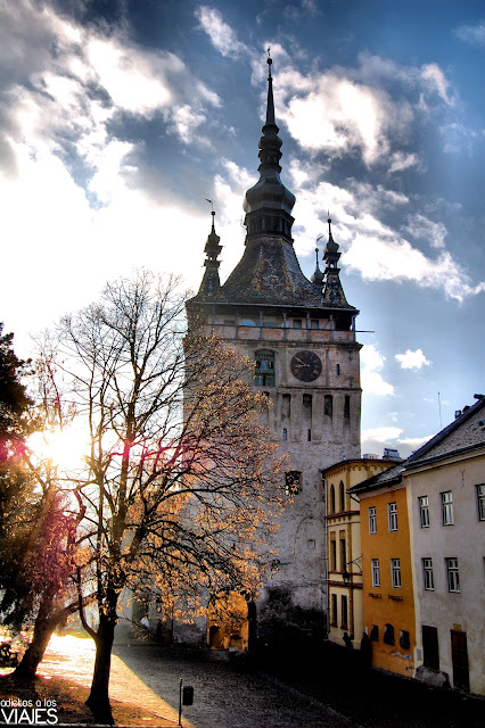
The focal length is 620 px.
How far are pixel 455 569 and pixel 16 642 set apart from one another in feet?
63.7

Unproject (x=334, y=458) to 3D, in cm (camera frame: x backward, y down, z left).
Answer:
(-3950, 610, -588)

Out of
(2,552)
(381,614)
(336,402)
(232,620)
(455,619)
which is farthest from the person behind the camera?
(336,402)

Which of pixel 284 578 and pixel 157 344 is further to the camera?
pixel 284 578

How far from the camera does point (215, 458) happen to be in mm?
17359

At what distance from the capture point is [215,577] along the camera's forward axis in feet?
56.6

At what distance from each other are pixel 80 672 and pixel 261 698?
664 centimetres

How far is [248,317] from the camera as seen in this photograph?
42094 mm

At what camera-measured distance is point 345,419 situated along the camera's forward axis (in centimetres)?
4050

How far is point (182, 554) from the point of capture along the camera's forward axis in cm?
1673

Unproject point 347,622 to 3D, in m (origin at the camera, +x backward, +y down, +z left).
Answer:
(-32.12, 13.52, -5.50)

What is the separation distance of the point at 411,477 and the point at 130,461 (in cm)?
1300

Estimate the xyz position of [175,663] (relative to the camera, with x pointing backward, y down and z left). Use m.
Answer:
(-29.06, 14.17, 3.15)

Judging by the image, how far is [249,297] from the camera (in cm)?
4262

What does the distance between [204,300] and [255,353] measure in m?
5.01

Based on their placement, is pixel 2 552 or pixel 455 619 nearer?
pixel 2 552

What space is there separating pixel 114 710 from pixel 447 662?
38.6 feet

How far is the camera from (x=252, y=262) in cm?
4703

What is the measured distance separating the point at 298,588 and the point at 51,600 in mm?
22962

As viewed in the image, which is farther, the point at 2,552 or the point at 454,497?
the point at 454,497

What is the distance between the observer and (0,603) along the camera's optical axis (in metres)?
17.9

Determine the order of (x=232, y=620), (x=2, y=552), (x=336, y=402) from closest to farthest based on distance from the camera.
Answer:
(x=2, y=552) → (x=232, y=620) → (x=336, y=402)

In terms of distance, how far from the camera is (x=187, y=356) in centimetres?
1836
